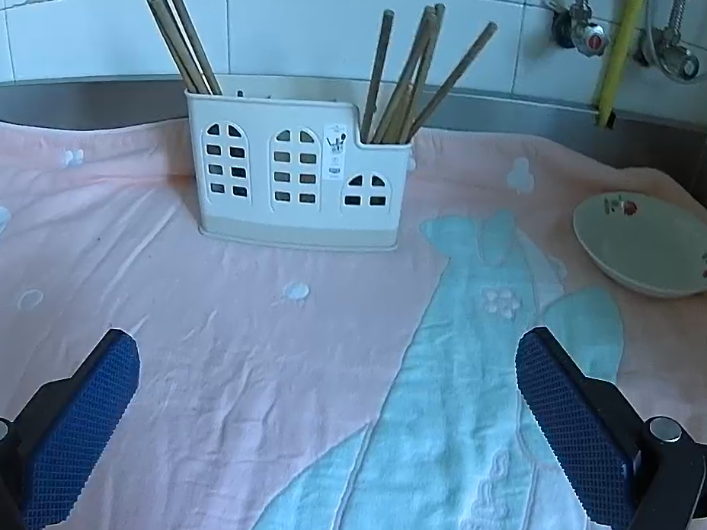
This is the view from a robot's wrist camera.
Does the white utensil holder fit in 300 mm of space side to side? Write 1 for yes and 0 for no.
Answer:
1
Estimate how far from the lens the white utensil holder is. [mm]
Answer:
The range from the camera to the white utensil holder is 399 mm.
What distance separates the small white dish at (x=644, y=242) from the white utensil holder at (x=285, y=174) in mm?
Answer:
Between the small white dish at (x=644, y=242) and the white utensil holder at (x=285, y=174), the distance is 391 mm.
